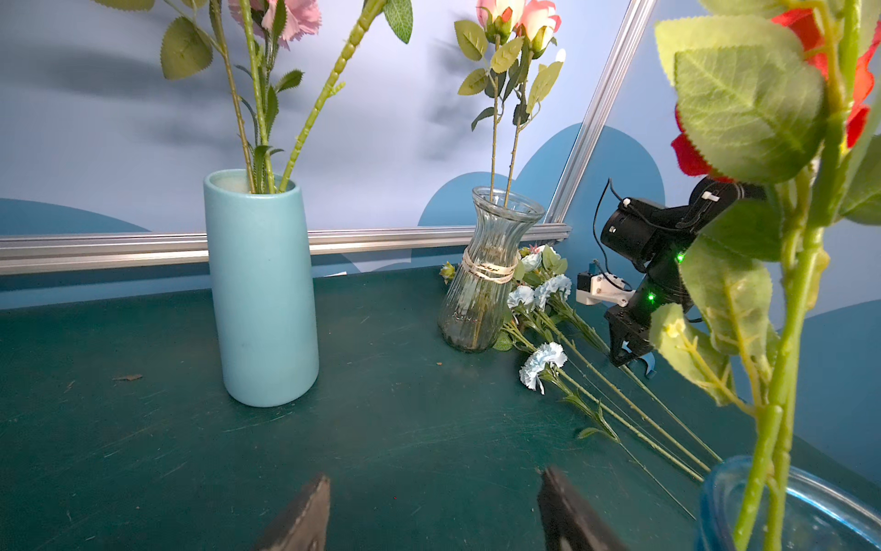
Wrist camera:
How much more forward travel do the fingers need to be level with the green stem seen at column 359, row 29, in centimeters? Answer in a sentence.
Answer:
Projected onto the approach axis, the distance from the fingertips to the green stem seen at column 359, row 29 comes to 16.6 cm.
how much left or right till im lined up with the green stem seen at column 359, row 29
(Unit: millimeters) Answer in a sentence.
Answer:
The sideways correction needed to align the end effector with the green stem seen at column 359, row 29 is 44 mm left.
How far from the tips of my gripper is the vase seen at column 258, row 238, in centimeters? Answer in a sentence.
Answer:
The vase seen at column 258, row 238 sits 22.0 cm from the gripper's fingertips.
